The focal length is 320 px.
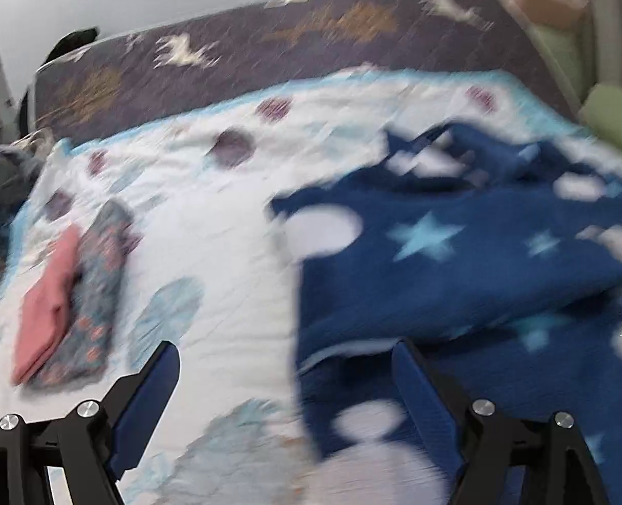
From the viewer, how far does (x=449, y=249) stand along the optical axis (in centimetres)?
19.8

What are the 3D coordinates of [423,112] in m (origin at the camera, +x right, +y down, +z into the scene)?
(0.273, -0.332, 0.668)

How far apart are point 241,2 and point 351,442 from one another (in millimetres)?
1306

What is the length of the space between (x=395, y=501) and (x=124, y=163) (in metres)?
0.893

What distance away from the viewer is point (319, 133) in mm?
646

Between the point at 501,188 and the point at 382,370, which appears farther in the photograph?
the point at 501,188

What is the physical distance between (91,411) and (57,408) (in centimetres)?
36.6

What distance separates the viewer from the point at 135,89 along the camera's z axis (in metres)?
0.844

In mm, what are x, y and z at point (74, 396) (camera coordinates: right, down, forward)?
(-281, 173, 271)

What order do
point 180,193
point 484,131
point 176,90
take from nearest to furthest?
1. point 484,131
2. point 180,193
3. point 176,90

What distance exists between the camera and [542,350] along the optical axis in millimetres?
142

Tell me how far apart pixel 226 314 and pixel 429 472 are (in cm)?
19.2

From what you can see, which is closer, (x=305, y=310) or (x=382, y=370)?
(x=382, y=370)

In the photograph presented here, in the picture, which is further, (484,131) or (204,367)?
(484,131)

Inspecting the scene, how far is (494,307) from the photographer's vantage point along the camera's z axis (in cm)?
16.4

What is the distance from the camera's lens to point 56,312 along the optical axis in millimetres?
304

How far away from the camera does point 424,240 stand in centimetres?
21.2

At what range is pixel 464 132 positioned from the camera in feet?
1.179

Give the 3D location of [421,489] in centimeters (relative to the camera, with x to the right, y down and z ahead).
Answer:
(5.0, 10.1, 10.2)

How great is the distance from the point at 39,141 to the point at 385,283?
3.815ft

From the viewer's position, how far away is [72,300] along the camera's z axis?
1.070 feet

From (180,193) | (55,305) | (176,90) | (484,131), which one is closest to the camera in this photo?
(55,305)

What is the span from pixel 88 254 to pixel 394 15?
1.117m
